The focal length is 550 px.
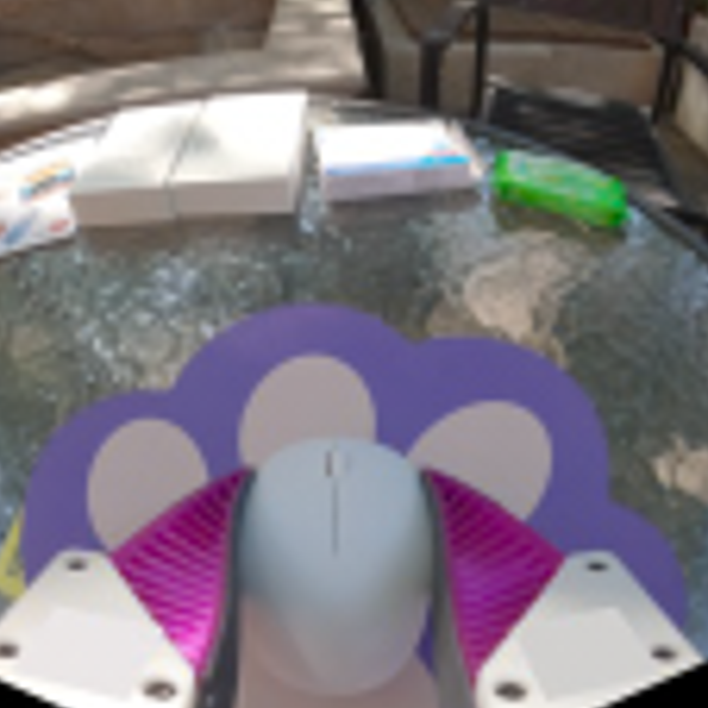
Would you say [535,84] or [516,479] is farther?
[535,84]

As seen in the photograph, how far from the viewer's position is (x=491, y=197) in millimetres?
342

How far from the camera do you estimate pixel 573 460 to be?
22.1 cm

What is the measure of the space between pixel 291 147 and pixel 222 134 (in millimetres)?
55

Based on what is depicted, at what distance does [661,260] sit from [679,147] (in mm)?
2000

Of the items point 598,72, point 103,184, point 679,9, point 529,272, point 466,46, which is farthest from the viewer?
point 598,72

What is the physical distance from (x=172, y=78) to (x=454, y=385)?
1.204 metres

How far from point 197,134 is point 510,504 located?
31.1 cm

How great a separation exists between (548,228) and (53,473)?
1.007 feet

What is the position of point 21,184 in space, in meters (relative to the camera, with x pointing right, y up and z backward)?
(-0.276, 0.132, -0.378)

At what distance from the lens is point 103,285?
11.77 inches

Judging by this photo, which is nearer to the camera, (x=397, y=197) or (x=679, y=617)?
(x=679, y=617)

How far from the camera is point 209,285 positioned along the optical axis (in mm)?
297

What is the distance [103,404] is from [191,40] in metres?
2.902

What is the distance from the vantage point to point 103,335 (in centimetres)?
27.6

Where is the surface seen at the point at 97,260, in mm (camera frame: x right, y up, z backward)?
(-161, 55, -314)

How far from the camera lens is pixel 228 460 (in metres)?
0.227

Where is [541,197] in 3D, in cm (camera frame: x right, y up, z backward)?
(12.0, 9.6, -32.2)

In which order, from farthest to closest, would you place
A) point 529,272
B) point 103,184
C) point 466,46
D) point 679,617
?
point 466,46 > point 103,184 > point 529,272 > point 679,617

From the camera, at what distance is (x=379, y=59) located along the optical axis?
6.600ft

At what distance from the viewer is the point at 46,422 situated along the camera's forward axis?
0.240 m

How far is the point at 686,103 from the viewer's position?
183.3cm

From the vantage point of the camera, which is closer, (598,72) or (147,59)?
(598,72)
